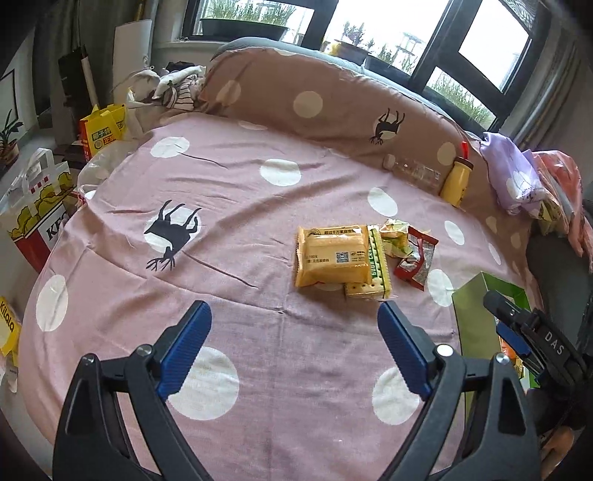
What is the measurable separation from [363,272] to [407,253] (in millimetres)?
94

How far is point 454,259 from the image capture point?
0.369m

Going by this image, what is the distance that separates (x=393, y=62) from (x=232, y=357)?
1.391 m

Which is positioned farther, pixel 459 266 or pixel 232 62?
pixel 232 62

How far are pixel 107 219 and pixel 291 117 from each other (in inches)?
17.52

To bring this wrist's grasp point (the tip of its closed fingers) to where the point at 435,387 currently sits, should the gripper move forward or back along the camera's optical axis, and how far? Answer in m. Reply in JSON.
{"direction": "back", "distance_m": 0.080}

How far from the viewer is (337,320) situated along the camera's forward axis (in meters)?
0.239

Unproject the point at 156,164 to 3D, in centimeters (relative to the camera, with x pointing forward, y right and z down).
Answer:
(29.2, -21.9, -12.1)

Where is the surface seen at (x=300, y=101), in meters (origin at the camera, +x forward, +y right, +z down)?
(0.461, 0.008, -0.331)

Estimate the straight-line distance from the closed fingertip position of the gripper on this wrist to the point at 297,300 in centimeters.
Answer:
11.4

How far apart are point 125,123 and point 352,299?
650 millimetres

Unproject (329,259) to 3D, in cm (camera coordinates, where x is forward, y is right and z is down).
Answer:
(24.9, 3.6, 1.9)

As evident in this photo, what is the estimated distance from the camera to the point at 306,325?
0.226m

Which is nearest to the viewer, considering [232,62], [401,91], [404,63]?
[232,62]

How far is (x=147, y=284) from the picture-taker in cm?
19.2

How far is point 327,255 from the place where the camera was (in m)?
0.252

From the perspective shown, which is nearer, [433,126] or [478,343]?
[478,343]

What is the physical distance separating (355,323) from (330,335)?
37 millimetres

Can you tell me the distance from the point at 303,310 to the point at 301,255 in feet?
0.213

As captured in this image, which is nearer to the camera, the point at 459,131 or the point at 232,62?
the point at 232,62

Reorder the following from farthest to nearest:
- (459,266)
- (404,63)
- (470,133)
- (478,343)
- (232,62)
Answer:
1. (404,63)
2. (470,133)
3. (232,62)
4. (459,266)
5. (478,343)

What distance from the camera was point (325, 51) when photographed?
0.860 meters

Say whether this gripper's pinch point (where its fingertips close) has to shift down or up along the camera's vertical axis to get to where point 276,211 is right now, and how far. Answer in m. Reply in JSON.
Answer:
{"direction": "up", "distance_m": 0.076}

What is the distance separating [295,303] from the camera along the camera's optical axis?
23.9 cm

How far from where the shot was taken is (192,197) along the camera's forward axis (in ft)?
0.913

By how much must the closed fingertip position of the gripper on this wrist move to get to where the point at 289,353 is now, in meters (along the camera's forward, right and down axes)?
(0.072, -0.007, 0.073)

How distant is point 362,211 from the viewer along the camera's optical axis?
367 millimetres
